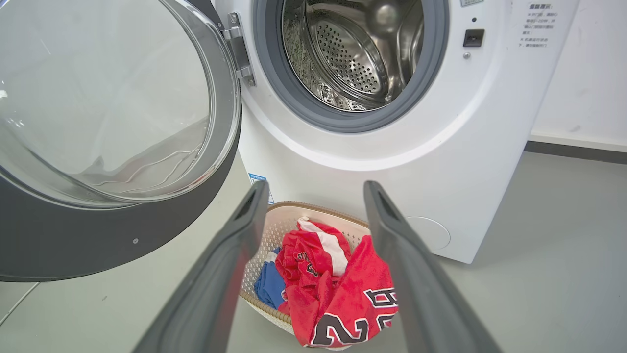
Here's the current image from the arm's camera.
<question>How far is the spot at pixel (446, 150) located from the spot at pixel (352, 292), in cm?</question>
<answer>27.7 centimetres</answer>
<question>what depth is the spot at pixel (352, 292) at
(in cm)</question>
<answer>36.3 centimetres</answer>
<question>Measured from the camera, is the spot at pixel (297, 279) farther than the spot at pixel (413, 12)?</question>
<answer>No</answer>
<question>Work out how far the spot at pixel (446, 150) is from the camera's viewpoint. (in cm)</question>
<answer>40.2 centimetres</answer>
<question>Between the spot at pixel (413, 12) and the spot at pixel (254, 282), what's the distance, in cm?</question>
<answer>78.5 centimetres</answer>
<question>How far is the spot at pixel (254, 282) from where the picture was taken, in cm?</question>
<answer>54.5 centimetres</answer>
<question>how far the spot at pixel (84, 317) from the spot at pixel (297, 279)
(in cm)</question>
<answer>57.2 centimetres</answer>
